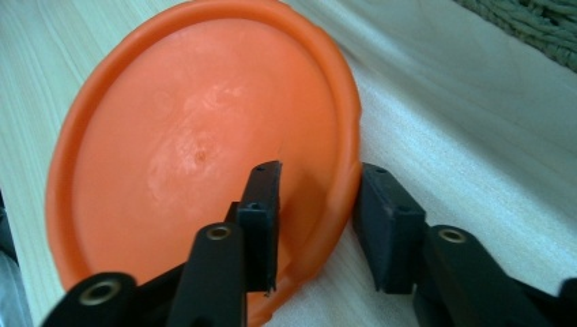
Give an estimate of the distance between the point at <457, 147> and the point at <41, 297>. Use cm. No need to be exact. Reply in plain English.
They're about 21 cm apart.
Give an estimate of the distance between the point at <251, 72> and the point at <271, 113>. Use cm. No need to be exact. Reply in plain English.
They're about 2 cm apart.
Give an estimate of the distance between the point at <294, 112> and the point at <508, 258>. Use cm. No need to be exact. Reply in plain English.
They're about 9 cm apart.
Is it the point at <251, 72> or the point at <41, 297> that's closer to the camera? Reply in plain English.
The point at <251, 72> is closest.
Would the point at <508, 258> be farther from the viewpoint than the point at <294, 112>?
No.
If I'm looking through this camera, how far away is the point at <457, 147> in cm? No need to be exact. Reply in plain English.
It's roughly 11 cm from the lens.
